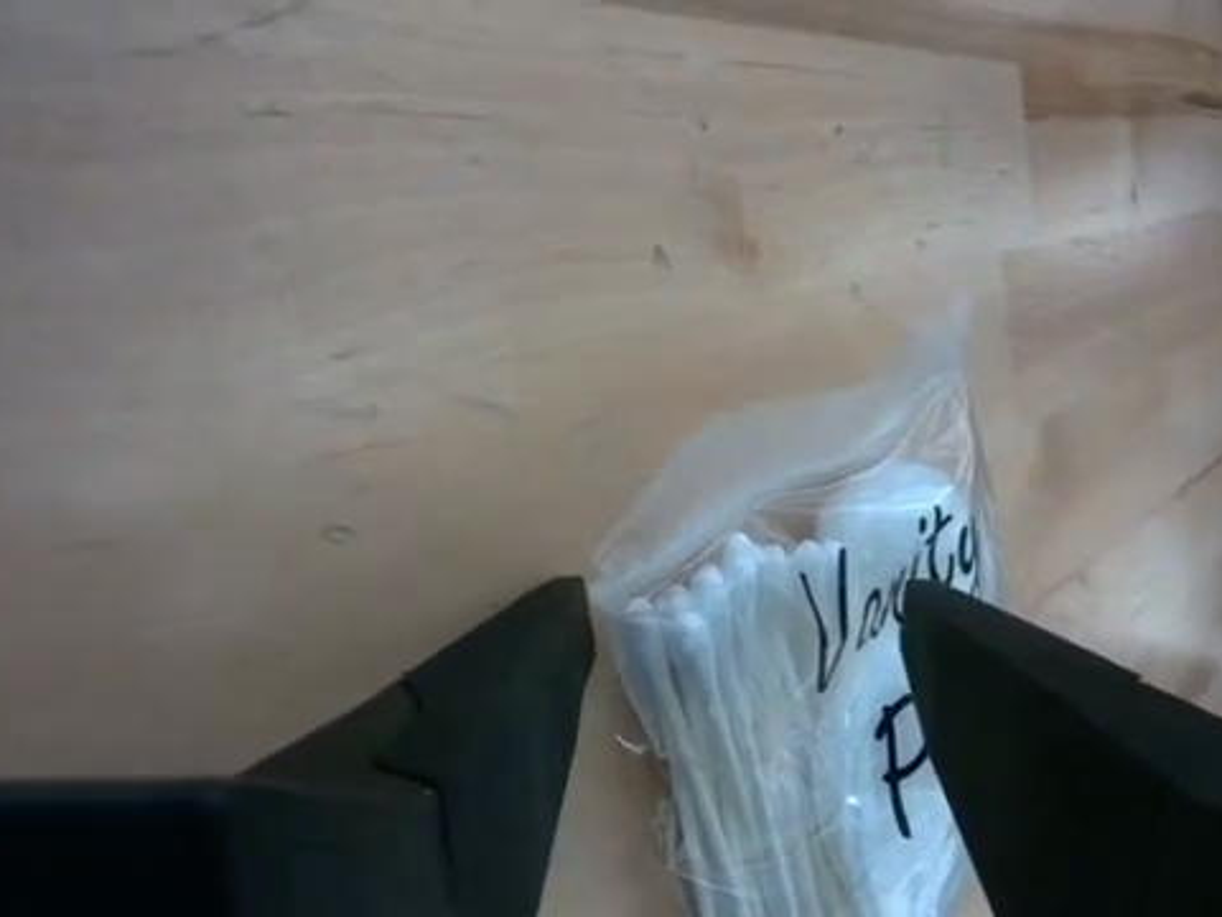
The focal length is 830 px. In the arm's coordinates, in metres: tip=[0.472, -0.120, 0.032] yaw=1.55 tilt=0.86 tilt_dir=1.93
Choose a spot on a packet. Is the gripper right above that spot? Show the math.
Packet: at (803, 689)
Spot straight below the gripper: (714, 603)
Gap right in the image ≈ 0.017 m
Gap up in the image ≈ -0.016 m
Image right, in the arm's axes = (cos(yaw), sin(yaw)) = (cos(1.55), sin(1.55)) = (0.021, 1.000)
Image up, in the arm's axes = (-sin(yaw), cos(yaw)) = (-1.000, 0.021)
Move = gap right · image right + gap up · image up = 0.017 · (0.021, 1.000) + (-0.016) · (-1.000, 0.021) = (0.016, 0.017) m
New position = tip + move = (0.472, -0.120) + (0.016, 0.017) = (0.488, -0.103) m
Length of the move = √(0.016² + 0.017²) = 0.023 m
Lined up (within 0.02 m)? 0.023 ≥ 0.02, so no
